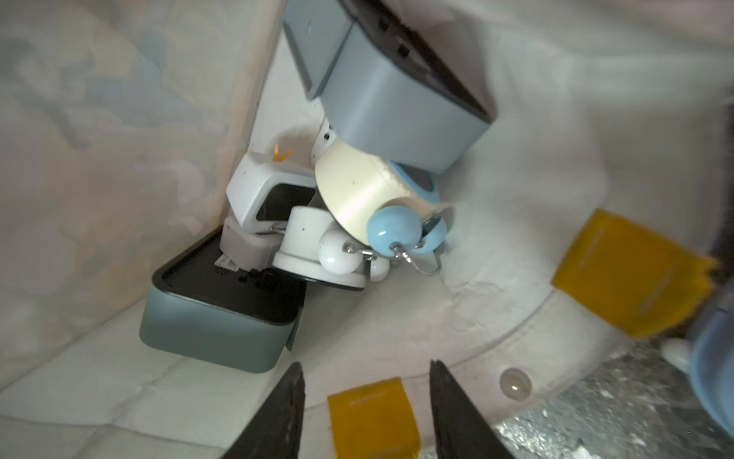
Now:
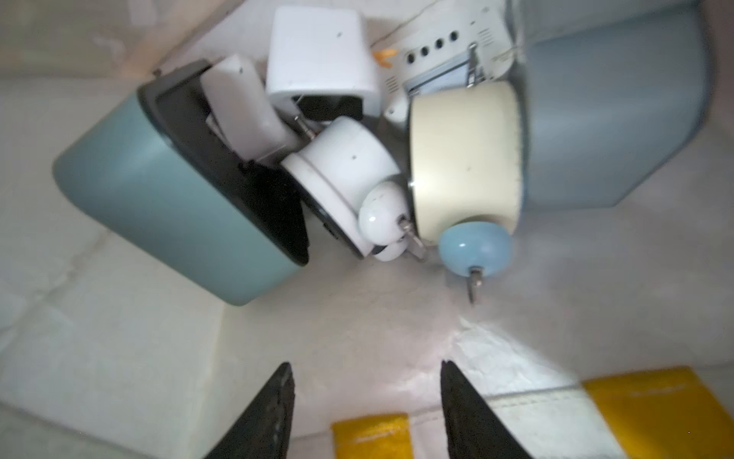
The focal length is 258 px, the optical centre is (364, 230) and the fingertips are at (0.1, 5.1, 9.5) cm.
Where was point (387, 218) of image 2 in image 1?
[335, 252]
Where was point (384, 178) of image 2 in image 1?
[325, 229]
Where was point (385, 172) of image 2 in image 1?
[325, 225]
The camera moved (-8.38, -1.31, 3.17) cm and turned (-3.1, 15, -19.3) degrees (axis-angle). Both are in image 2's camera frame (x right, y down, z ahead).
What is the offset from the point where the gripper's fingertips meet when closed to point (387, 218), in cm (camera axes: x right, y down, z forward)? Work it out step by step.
Match in image 1: (335, 252)
Lens distortion: small
Corrected for the turn = (335, 252) rotated by (3.1, -15, 19.3) degrees = (260, 216)
Disparity in x = 260 - 387 = -127 px
Pixels from centre = 260 - 364 = -104 px
Depth = (focal length × move right - pixels from centre × move ahead) / disparity = (258 × (-8.38) - (-104) × 3.17) / (-127) = (-2162.04 - (-329.68)) / (-127) = -1832.36 / (-127) = 14.4 cm
Right of the camera = (x - centre x) × depth / focal length = (387 - 364) × 14.4 / 258 = 1.3 cm
Down from the camera = (y - centre y) × depth / focal length = (218 - 230) × 14.4 / 258 = -0.7 cm
From the fingertips = (right, down, depth) - fingertips = (1.3, -0.7, 14.4) - (0.1, 5.1, 9.5) = (1.2, -5.8, 4.9) cm
Between the fingers? no
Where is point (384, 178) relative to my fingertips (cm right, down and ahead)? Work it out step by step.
Match in image 1: (325, 229)
Lens distortion: small
Corrected for the turn = (325, 229) rotated by (3.1, -15, 19.3) degrees = (258, 189)
Disparity in x = 258 - 384 = -126 px
Pixels from centre = 258 - 364 = -106 px
Depth = (focal length × move right - pixels from centre × move ahead) / disparity = (258 × (-8.38) - (-106) × 3.17) / (-126) = (-2162.04 - (-336.02)) / (-126) = -1826.02 / (-126) = 14.5 cm
Right of the camera ≈ 1.1 cm
Down from the camera ≈ -2.7 cm
From the fingertips = (right, down, depth) - fingertips = (1.1, -2.7, 14.5) - (0.1, 5.1, 9.5) = (1.0, -7.8, 5.0) cm
Between the fingers? no
